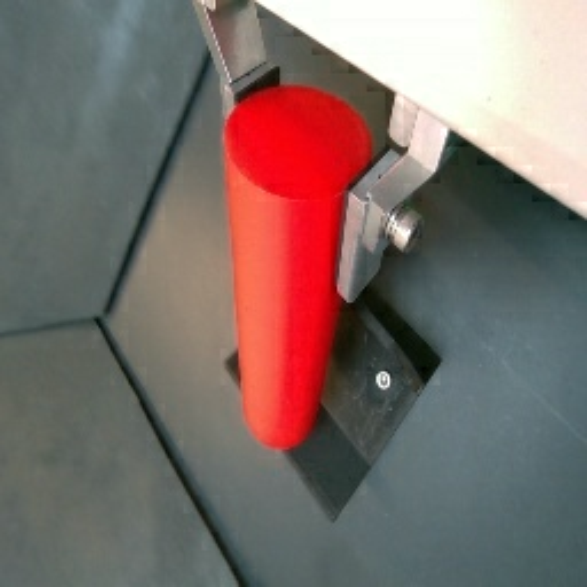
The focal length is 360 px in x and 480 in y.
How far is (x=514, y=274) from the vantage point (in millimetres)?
222

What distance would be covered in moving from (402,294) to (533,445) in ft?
0.344

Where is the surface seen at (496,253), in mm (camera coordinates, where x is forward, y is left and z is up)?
(227, -134, 19)

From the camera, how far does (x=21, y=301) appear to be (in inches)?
15.55

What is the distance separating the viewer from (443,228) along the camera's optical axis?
0.242 m

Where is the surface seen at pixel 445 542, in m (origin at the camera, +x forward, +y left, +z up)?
(0.241, -0.108, -0.127)

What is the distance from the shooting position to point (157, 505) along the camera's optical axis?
336mm

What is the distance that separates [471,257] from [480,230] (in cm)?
1.4

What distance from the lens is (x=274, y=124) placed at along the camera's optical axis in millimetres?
132

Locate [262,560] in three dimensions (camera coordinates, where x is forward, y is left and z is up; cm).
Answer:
(31.2, 2.1, -17.6)

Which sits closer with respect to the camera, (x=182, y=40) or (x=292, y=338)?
(x=292, y=338)

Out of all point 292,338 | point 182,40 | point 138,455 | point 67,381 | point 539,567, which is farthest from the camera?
point 67,381

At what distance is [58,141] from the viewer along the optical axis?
1.132ft

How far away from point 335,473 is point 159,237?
0.822 feet

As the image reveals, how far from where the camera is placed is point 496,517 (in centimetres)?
22.6

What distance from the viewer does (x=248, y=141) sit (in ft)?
0.414

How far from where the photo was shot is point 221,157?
33.5 centimetres

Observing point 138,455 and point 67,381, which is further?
point 67,381

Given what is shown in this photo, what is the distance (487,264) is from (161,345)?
302 millimetres

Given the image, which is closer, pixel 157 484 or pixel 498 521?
pixel 498 521

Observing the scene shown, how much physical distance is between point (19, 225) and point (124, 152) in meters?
0.128

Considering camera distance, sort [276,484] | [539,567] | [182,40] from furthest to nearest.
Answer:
1. [182,40]
2. [276,484]
3. [539,567]

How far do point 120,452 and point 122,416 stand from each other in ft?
0.094
